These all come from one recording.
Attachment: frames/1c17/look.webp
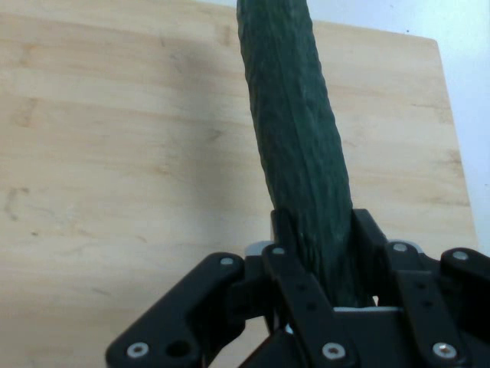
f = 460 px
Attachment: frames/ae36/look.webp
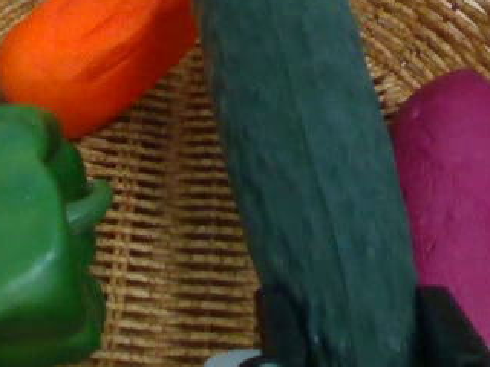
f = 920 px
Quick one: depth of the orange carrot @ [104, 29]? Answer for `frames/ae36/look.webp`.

11.1 inches, roughly.

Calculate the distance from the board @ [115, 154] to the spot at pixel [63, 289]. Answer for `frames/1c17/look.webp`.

Straight line: 3.7 inches.

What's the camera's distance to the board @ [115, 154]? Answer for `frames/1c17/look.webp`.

The board @ [115, 154] sits about 12.1 inches away.

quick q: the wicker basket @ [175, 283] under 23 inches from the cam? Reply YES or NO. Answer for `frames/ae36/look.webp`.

YES

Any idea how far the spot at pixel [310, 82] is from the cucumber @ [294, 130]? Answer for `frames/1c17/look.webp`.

About 1.0 inches.

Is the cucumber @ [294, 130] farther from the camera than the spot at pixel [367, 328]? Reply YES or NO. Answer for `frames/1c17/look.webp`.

YES

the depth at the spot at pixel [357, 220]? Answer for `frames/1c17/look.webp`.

Depth: 7.0 inches.

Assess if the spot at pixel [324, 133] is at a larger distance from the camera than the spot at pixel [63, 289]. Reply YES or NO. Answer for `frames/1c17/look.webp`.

NO

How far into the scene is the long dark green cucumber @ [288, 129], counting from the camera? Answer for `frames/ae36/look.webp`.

Somewhere near 7.4 inches.

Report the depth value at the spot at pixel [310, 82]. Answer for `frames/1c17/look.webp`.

The camera is 7.8 inches from the spot at pixel [310, 82].

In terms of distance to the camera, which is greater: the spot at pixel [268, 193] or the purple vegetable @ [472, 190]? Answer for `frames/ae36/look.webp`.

It would be the purple vegetable @ [472, 190].

